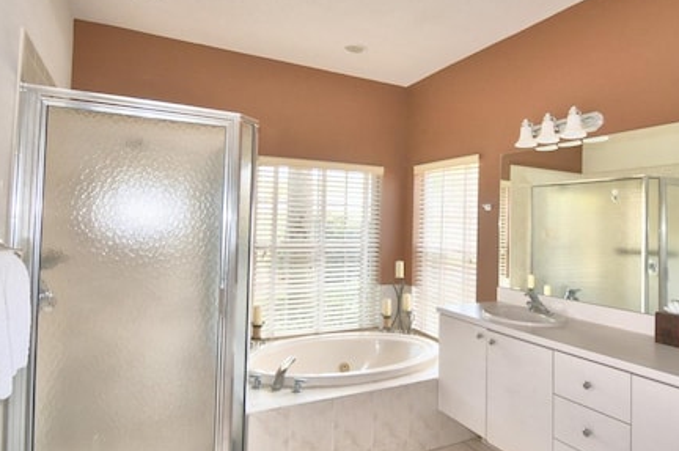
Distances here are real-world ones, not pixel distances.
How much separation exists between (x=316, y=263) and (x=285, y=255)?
277 mm

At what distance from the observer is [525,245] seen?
277cm

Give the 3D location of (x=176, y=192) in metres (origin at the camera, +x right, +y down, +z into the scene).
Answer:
(-0.74, -0.16, 2.18)

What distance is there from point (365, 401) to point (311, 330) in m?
1.24

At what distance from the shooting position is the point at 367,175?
3.99 m

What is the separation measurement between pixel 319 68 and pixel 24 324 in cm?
295

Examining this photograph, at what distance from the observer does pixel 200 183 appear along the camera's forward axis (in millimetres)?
2220

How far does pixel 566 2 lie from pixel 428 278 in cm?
235

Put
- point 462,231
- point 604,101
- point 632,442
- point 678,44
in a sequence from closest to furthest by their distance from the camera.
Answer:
point 632,442 → point 678,44 → point 604,101 → point 462,231

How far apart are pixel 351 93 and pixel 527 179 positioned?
1.80 meters

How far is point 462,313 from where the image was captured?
2.56 m

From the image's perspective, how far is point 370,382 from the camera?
2.74 m

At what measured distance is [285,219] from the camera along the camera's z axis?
3.74m

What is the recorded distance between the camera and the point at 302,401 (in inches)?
99.1

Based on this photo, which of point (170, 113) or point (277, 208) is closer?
point (170, 113)

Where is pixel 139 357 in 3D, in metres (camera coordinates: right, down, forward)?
(-0.88, 0.59, 2.15)

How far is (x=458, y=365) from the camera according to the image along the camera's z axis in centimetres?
257

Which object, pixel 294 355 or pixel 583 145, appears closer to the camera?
pixel 583 145

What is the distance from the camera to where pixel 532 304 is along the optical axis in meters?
2.54

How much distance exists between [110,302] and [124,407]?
474 millimetres

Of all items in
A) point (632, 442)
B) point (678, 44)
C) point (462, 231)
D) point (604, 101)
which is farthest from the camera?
point (462, 231)

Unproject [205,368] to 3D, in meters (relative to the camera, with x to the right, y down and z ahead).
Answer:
(-0.63, 0.68, 2.26)

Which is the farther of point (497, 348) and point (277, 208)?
point (277, 208)
